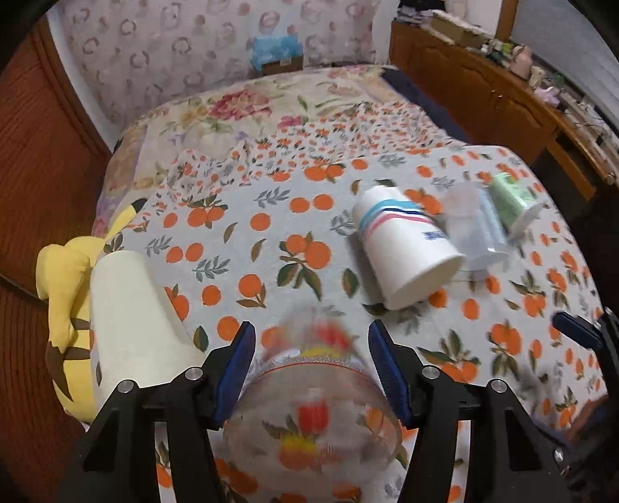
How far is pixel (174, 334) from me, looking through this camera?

It's about 138 millimetres away.

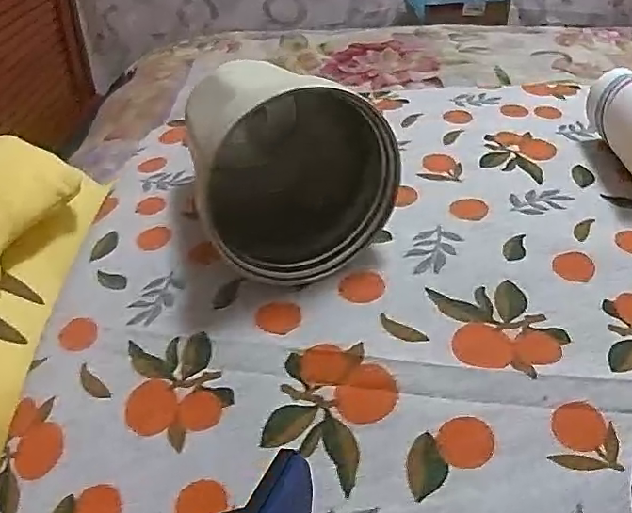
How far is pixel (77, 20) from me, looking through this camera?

It's about 1196 millimetres away.

